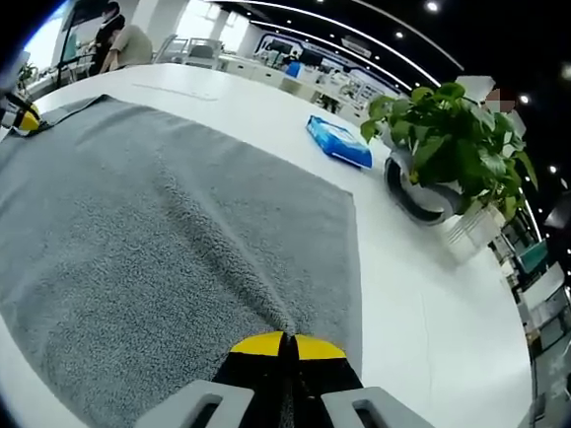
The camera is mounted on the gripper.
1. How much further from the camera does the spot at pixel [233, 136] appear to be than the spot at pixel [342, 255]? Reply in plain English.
The spot at pixel [233, 136] is farther by 10.8 cm.
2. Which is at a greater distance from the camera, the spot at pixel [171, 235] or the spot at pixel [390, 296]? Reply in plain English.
That's the spot at pixel [390, 296].
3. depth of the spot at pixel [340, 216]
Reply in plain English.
The camera is 23.1 cm from the spot at pixel [340, 216].
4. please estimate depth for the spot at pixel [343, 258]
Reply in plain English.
That's 18.1 cm.
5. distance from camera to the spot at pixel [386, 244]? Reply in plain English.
Its depth is about 23.9 cm.
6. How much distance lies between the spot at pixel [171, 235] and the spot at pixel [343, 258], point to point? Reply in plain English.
Estimated: 14.4 cm.
